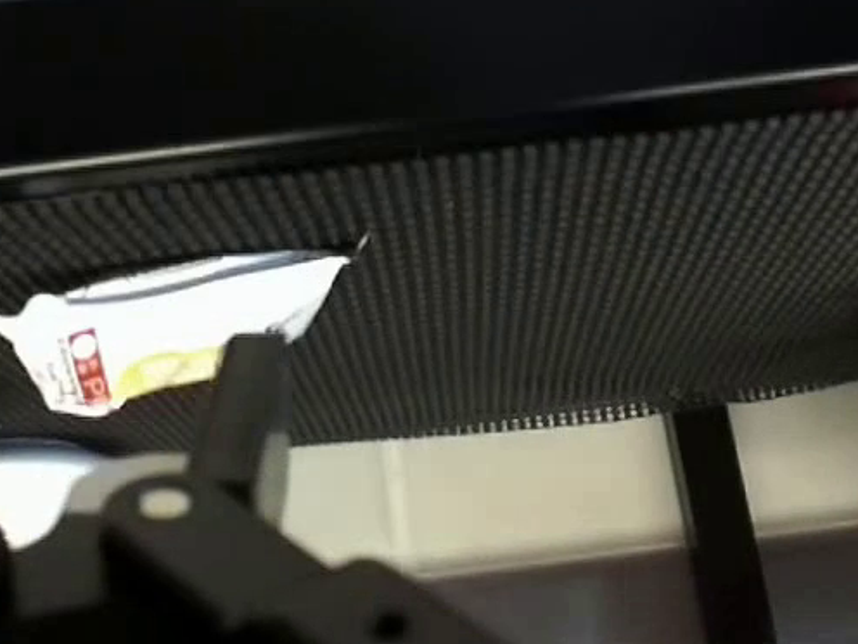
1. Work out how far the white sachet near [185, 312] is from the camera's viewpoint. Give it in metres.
Close to 0.332 metres.
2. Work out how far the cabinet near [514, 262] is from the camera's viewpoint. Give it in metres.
Close to 0.371 metres.
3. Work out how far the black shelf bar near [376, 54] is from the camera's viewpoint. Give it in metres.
Close to 0.289 metres.
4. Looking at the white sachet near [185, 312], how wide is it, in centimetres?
I'd put it at 3.4 centimetres.
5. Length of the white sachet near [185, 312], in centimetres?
8.1 centimetres, roughly.
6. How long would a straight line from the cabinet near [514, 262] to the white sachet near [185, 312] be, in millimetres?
approx 99 millimetres
